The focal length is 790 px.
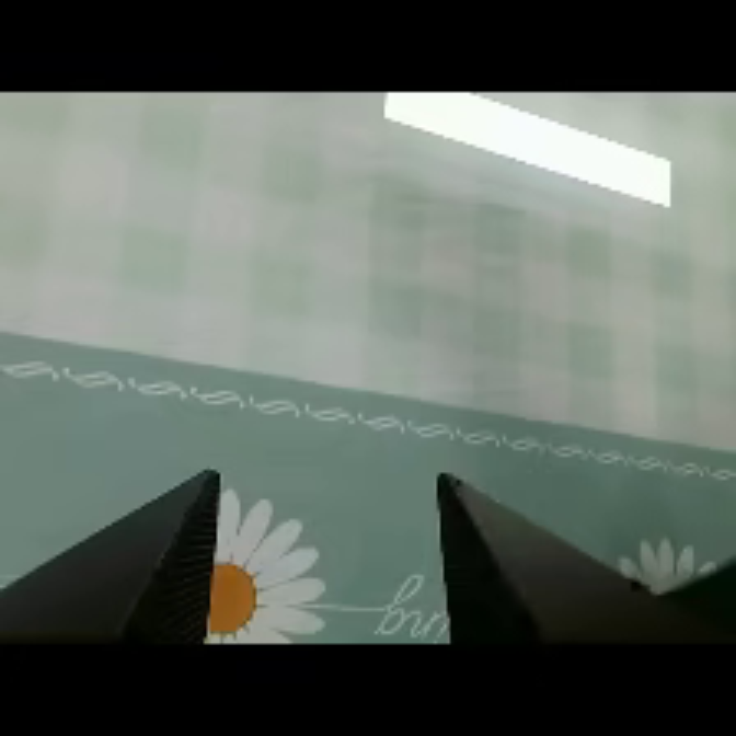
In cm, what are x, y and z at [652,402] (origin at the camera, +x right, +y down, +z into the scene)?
(22.5, 1.6, 57.6)

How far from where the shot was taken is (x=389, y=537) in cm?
47.4

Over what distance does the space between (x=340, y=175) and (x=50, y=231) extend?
18.9cm

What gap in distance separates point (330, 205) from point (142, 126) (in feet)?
0.41

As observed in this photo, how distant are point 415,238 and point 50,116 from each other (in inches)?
9.40

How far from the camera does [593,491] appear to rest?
53.6 cm

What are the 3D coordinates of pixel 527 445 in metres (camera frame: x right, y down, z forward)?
(0.123, 0.043, 0.526)

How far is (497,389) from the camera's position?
0.53 meters

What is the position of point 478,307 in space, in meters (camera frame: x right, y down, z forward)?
(0.092, -0.050, 0.539)

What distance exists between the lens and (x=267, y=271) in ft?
1.60

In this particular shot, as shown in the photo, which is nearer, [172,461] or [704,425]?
[172,461]

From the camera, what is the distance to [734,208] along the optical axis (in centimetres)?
66.0

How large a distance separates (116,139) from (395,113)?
197mm

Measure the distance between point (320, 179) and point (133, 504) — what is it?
241 millimetres

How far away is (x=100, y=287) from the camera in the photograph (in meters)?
0.45

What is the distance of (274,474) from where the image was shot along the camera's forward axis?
0.46 metres

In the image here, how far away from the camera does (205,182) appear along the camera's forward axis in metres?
0.49

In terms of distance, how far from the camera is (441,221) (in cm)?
54.6

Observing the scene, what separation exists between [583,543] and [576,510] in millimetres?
22
